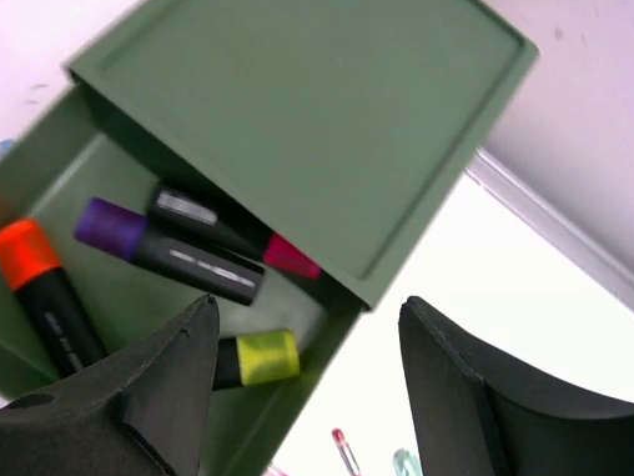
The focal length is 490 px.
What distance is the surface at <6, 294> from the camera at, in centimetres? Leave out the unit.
26.2

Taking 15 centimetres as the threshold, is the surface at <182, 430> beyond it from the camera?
No

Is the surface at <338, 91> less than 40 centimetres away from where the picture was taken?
Yes

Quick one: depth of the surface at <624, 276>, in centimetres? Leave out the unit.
56.9

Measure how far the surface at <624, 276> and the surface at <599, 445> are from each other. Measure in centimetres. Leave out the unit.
61.8

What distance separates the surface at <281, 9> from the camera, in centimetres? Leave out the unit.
26.2

